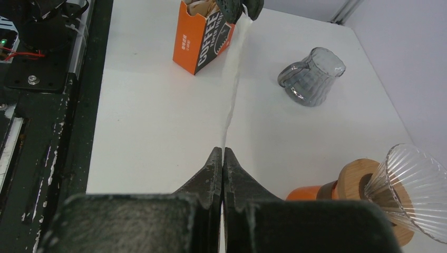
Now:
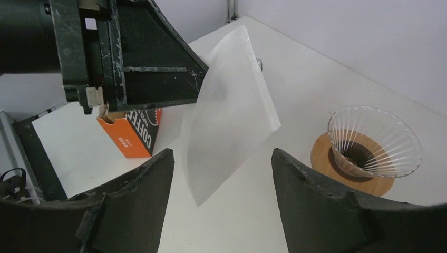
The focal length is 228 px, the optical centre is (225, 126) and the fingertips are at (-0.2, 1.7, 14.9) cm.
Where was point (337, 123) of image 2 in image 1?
[396, 155]
